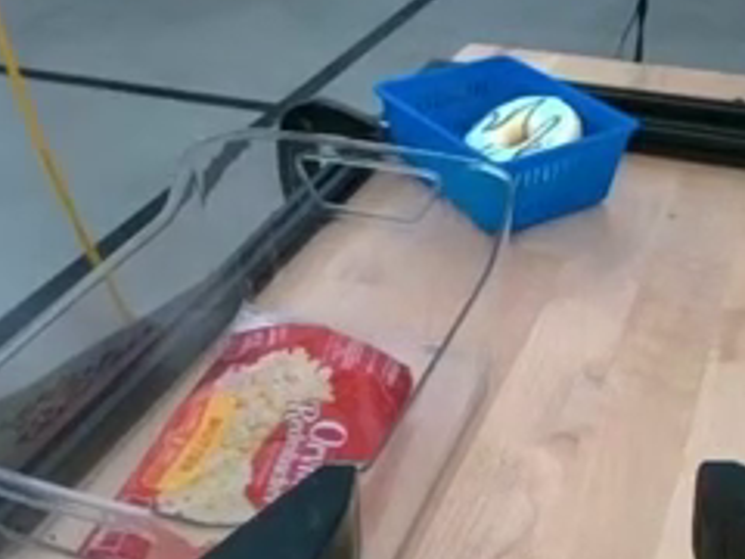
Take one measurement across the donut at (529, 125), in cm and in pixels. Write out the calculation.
Physical span ~ 6.9 cm
Edges: (467, 142), (571, 112)
Apparent span = sqrt((571 - 467)**2 + (142 - 112)**2) = 108 px
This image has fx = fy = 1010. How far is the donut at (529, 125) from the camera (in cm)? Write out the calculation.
Depth = focal length * physical span / apparent span = 1010 * 6.9 / 108 = 64.5 cm
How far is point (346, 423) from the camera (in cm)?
44.8
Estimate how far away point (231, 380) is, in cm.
46.9
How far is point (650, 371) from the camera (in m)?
0.509
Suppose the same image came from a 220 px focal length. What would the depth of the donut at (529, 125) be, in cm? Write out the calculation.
Depth = focal length * physical span / apparent span = 220 * 6.9 / 108 = 14.1 cm
